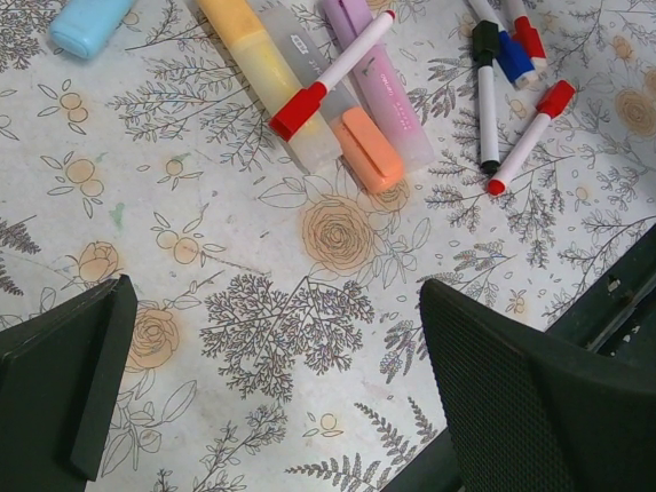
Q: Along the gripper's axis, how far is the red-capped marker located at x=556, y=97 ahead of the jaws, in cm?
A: 18.3 centimeters
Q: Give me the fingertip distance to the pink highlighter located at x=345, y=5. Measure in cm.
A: 19.8 centimeters
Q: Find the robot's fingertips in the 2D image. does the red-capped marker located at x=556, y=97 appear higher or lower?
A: Higher
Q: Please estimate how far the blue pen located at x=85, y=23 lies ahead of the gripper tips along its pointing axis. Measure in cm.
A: 13.8 centimeters
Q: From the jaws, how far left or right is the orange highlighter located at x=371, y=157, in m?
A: 0.048 meters to the right
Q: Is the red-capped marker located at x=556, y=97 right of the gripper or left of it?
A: Right
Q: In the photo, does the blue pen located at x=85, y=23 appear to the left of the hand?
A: Yes
